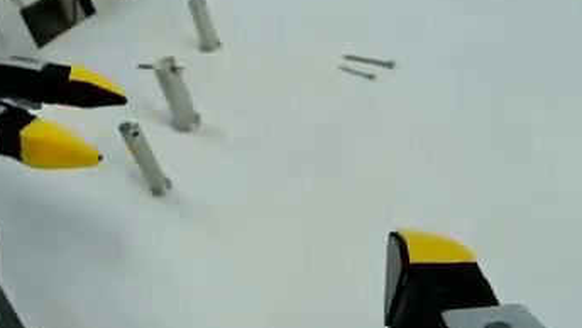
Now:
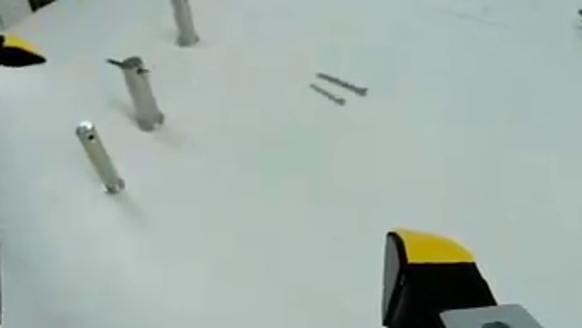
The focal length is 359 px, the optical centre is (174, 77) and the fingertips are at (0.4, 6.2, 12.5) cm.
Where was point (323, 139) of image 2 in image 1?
[357, 117]
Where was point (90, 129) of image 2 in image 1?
[134, 125]
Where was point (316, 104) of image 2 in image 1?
[347, 84]
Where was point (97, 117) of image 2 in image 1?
[137, 118]
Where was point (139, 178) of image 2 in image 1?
[184, 178]
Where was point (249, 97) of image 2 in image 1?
[281, 87]
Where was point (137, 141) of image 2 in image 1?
[178, 141]
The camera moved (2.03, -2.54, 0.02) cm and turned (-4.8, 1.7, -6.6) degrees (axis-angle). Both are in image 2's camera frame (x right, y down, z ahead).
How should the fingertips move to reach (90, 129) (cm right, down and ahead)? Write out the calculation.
In image 1: (134, 125)
Lens distortion: small
Without the rotation = (134, 125) rotated by (4.8, -1.7, 6.6) degrees = (120, 89)
Parallax in y = 89 − 129 = -40 px
Pixels from centre = 89 − 77 = 12 px
Depth = (focal length × move down − pixels from centre × move ahead) ÷ parallax = (359 × (-2.54) − 12 × 0.02) ÷ (-40) = (-911.86 − 0.24) ÷ (-40) = -912.1 ÷ (-40) = 22.8 cm
Right of the camera ≈ -5.5 cm
Down from the camera ≈ 3.4 cm
Offset = (right, down, depth) − fingertips = (-5.5, 3.4, 22.8) − (0.4, 6.2, 12.5) = (-5.9, -2.8, 10.3) cm
Between the fingers? no
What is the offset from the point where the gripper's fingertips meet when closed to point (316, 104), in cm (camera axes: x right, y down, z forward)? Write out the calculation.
In image 1: (347, 84)
Lens distortion: noticeable, but triangulation still works here
Without the rotation = (347, 84) rotated by (4.8, -1.7, 6.6) degrees = (334, 73)
Parallax in y = 73 − 104 = -31 px
Pixels from centre = 73 − 77 = -4 px
Depth = (focal length × move down − pixels from centre × move ahead) ÷ parallax = (359 × (-2.54) − (-4) × 0.02) ÷ (-31) = (-911.86 − (-0.08)) ÷ (-31) = -911.78 ÷ (-31) = 29.4 cm
Right of the camera ≈ 12.2 cm
Down from the camera ≈ 2.4 cm
Offset = (right, down, depth) − fingertips = (12.2, 2.4, 29.4) − (0.4, 6.2, 12.5) = (11.8, -3.8, 16.9) cm
Between the fingers? no
